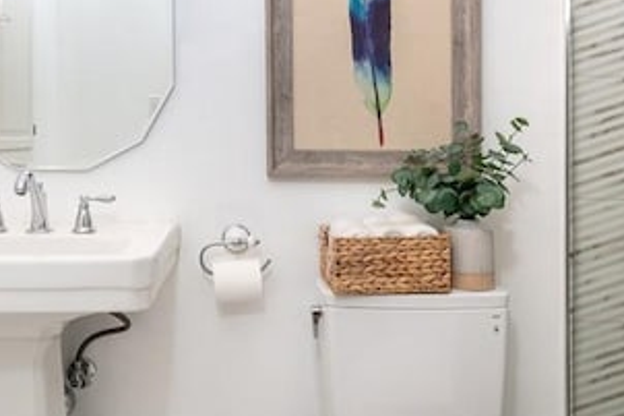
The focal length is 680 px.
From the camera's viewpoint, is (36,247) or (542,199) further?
(542,199)

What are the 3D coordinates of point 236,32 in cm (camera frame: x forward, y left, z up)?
(153, 18, 41)

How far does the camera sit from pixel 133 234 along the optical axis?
1420 millimetres

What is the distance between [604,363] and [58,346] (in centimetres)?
119

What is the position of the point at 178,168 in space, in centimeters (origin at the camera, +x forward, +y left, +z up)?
(154, 31, 9)

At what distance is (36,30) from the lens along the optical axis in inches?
58.4

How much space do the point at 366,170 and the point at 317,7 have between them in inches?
15.4

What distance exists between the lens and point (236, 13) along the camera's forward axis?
153 centimetres

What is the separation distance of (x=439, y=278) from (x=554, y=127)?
49cm

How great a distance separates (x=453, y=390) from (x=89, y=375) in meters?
0.80

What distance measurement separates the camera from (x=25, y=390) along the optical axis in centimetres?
129

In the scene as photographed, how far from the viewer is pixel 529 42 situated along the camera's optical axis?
5.27 feet

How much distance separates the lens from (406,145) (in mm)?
1575

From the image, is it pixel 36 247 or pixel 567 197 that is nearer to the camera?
pixel 36 247

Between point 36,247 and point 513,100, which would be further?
point 513,100

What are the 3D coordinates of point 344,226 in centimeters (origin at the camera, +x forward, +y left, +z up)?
(145, -6, -4)

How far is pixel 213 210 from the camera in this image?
5.13 feet

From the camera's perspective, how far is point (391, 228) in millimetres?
1436

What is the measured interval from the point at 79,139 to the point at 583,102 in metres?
1.15

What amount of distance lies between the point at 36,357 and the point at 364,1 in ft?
3.36

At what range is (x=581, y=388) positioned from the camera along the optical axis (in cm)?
167
